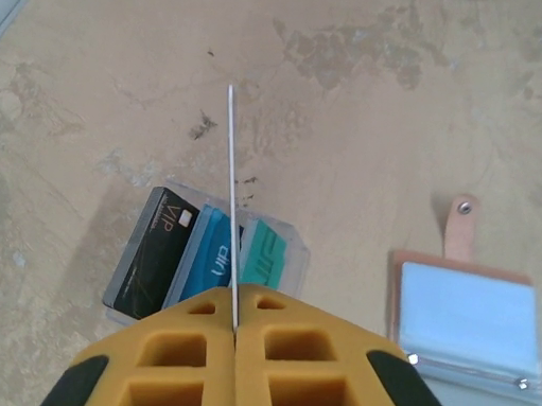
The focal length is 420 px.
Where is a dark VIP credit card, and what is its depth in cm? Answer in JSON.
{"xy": [136, 292], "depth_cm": 26.5}
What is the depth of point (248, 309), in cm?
7.8
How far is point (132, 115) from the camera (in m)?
0.42
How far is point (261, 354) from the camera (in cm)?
6.3
